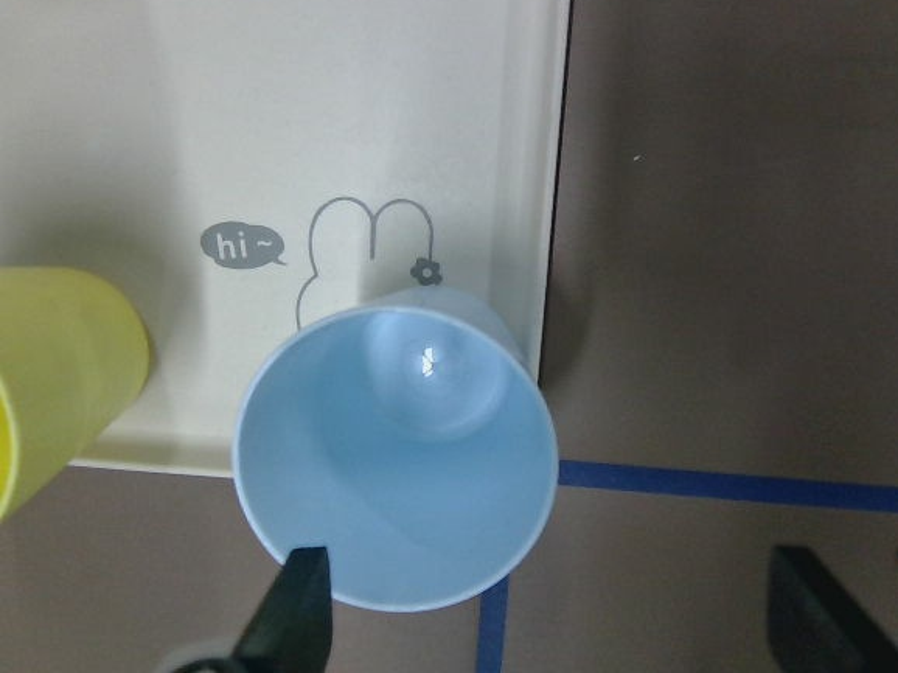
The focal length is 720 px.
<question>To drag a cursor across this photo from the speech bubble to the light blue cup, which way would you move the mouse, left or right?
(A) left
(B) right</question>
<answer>(B) right</answer>
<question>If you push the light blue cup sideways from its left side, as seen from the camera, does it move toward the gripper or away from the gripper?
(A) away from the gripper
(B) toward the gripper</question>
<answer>(B) toward the gripper</answer>
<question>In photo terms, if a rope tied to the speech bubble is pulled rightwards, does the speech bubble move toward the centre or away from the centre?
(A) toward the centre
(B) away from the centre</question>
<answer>(A) toward the centre</answer>
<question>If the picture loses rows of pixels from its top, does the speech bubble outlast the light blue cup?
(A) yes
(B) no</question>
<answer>(B) no</answer>
